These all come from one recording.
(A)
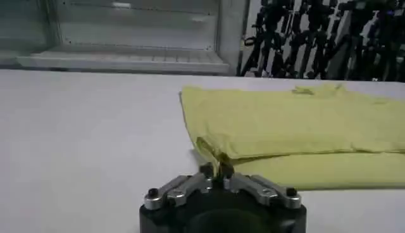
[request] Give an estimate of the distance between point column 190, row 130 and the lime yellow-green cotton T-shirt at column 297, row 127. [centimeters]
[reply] ~16.9 centimeters
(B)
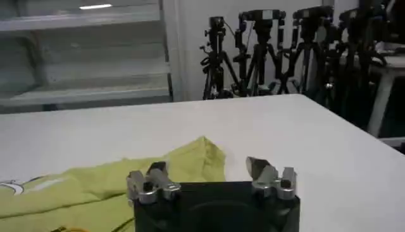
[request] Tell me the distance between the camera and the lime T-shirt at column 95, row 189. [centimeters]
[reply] ~30.9 centimeters
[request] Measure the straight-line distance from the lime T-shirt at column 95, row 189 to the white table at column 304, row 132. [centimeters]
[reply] ~39.9 centimeters
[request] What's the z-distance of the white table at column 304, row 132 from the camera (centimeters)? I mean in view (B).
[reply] ~43.7 centimeters
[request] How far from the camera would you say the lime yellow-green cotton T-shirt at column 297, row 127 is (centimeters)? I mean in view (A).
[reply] ~32.7 centimeters
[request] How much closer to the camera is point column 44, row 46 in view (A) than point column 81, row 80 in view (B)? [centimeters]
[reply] 33.0 centimeters
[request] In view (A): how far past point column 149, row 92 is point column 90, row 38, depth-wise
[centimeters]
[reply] ~76.6 centimeters
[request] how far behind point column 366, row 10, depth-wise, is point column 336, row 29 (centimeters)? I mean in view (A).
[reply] ~21.1 centimeters
